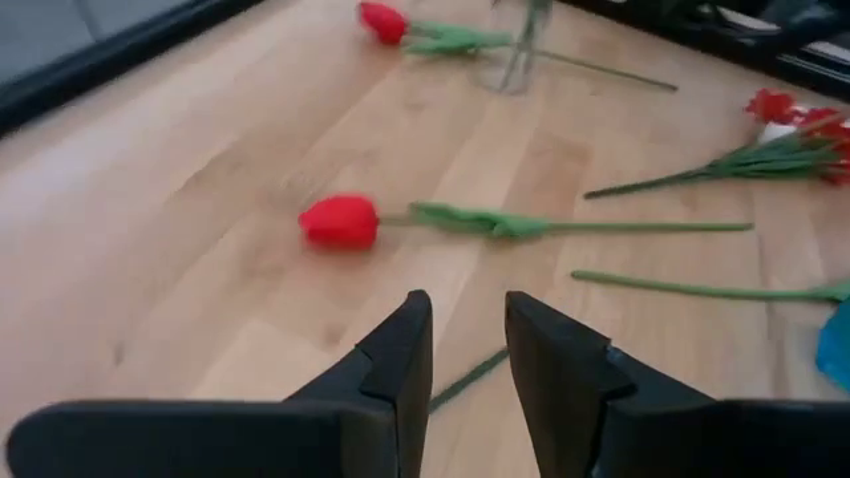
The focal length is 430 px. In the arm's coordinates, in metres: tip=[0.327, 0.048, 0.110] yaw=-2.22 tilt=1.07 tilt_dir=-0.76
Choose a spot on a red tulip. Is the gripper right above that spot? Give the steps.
Red tulip: pixel (338, 218)
Spot straight below the gripper: (401, 452)
Offset right in the picture ≈ -0.046 m
Offset up in the picture ≈ 0.113 m
Picture right, in the arm's axes = (cos(yaw), sin(yaw)) = (cos(-2.22), sin(-2.22)) = (-0.605, -0.797)
Picture up, in the arm's axes = (-sin(yaw), cos(yaw)) = (0.797, -0.605)
Move = offset right * picture right + offset up * picture up = -0.046 * (-0.605, -0.797) + 0.113 * (0.797, -0.605) = (0.118, -0.032) m
Goal = tip + move = (0.327, 0.048) + (0.118, -0.032) = (0.445, 0.016) m
Length of the move = sqrt(0.118^2 + (-0.032)^2) = 0.122 m
Lined up (within 0.02 m)? 0.122 >= 0.02, so no
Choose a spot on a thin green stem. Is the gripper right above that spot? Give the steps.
Thin green stem: pixel (468, 379)
Spot straight below the gripper: (401, 452)
Offset right in the picture ≈ 0.033 m
Offset up in the picture ≈ 0.038 m
Picture right, in the arm's axes = (cos(yaw), sin(yaw)) = (cos(-2.22), sin(-2.22)) = (-0.605, -0.797)
Picture up, in the arm's axes = (-sin(yaw), cos(yaw)) = (0.797, -0.605)
Move = offset right * picture right + offset up * picture up = 0.033 * (-0.605, -0.797) + 0.038 * (0.797, -0.605) = (0.010, -0.049) m
Goal = tip + move = (0.327, 0.048) + (0.010, -0.049) = (0.337, -0.001) m
Length of the move = sqrt(0.010^2 + (-0.049)^2) = 0.050 m
Lined up (within 0.02 m)? 0.050 >= 0.02, so no
